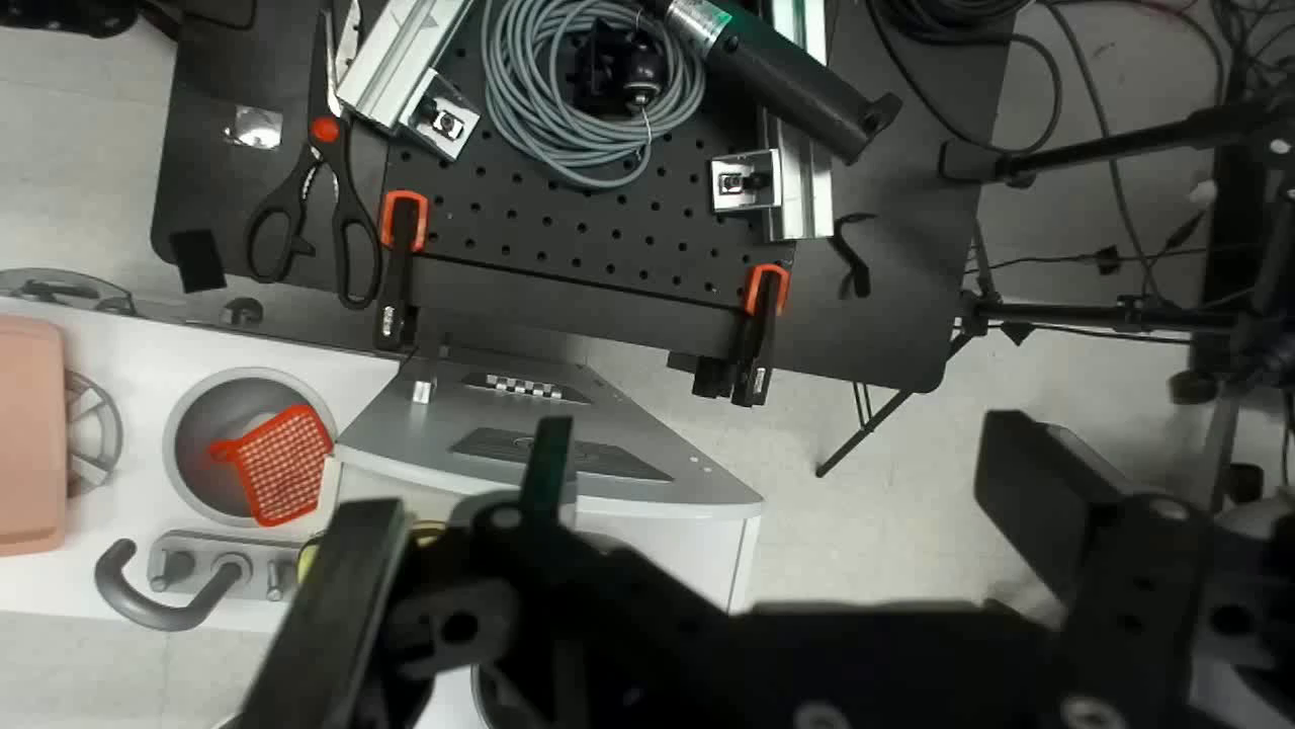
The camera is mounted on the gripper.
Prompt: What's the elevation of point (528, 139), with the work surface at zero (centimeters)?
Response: It's 2.2 centimetres up.

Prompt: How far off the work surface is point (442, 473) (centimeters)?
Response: It's 16.3 centimetres up.

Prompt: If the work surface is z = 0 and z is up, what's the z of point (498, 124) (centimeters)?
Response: Its height is 1.6 centimetres.

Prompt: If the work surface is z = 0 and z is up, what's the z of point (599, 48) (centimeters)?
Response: Its height is 3.6 centimetres.

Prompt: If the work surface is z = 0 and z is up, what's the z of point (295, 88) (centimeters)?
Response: Its height is 0.0 centimetres.

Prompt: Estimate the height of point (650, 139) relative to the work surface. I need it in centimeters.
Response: It's 3.0 centimetres up.

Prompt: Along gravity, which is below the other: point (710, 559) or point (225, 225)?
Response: Point (225, 225) is lower.

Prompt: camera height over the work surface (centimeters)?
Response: The camera is at 54.7 centimetres.

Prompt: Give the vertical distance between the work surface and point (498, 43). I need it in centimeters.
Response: It's 2.3 centimetres up.

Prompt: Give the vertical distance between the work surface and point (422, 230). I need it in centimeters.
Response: Its height is 1.6 centimetres.

